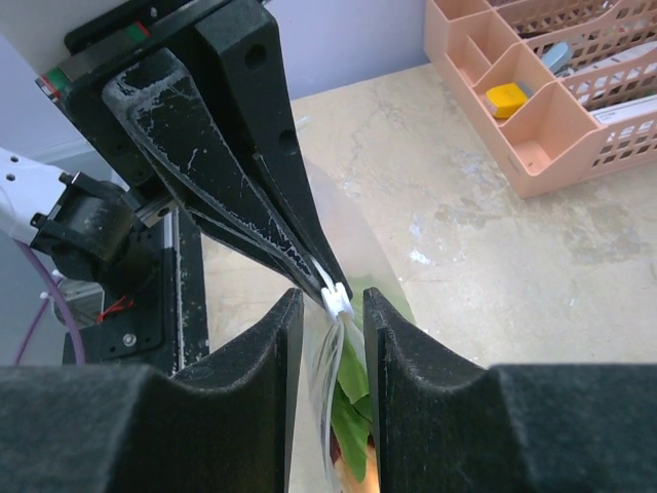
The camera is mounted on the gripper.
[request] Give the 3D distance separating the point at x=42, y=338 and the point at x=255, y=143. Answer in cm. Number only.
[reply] 47.3
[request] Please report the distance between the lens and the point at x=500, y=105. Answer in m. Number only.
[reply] 0.488
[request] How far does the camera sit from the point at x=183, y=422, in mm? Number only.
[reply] 42
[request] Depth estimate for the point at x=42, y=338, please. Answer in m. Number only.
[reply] 0.462
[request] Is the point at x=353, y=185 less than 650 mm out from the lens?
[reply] Yes.
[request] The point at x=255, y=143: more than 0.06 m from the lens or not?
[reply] Yes.
